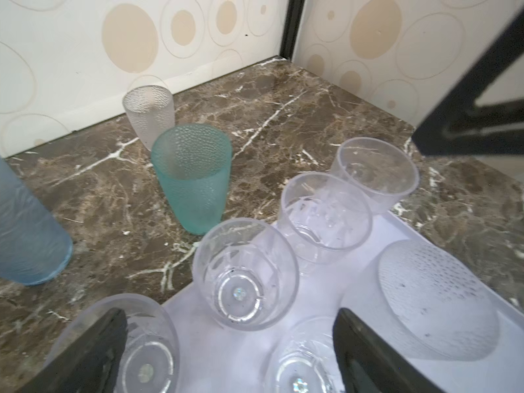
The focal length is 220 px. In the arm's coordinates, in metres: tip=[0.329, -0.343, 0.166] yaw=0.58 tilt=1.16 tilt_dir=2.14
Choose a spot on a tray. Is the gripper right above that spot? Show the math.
Tray: at (223, 363)
Spot straight below the gripper: (222, 361)
Gap right in the image ~ 0.001 m
Gap up in the image ~ -0.002 m
Image right, in the arm's axes = (cos(yaw), sin(yaw)) = (cos(0.58), sin(0.58)) = (0.836, 0.548)
Image up, in the arm's axes = (-sin(yaw), cos(yaw)) = (-0.548, 0.836)
Move = gap right * image right + gap up * image up = 0.001 * (0.836, 0.548) + (-0.002) * (-0.548, 0.836) = (0.002, -0.001) m
New position = tip + move = (0.329, -0.343) + (0.002, -0.001) = (0.331, -0.344) m
Distance to move = sqrt(0.002**2 + (-0.001)**2) = 0.002 m
Lined up (within 0.02 m)? 0.002 < 0.02, so yes
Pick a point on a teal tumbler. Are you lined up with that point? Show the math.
Teal tumbler: at (199, 189)
Spot straight below the gripper: (222, 361)
Gap right in the image ~ -0.024 m
Gap up in the image ~ 0.115 m
Image right, in the arm's axes = (cos(yaw), sin(yaw)) = (cos(0.58), sin(0.58)) = (0.836, 0.548)
Image up, in the arm's axes = (-sin(yaw), cos(yaw)) = (-0.548, 0.836)
Move = gap right * image right + gap up * image up = -0.024 * (0.836, 0.548) + 0.115 * (-0.548, 0.836) = (-0.083, 0.083) m
New position = tip + move = (0.329, -0.343) + (-0.083, 0.083) = (0.246, -0.260) m
Distance to move = sqrt((-0.083)**2 + 0.083**2) = 0.117 m
Lined up (within 0.02 m)? 0.117 >= 0.02, so no
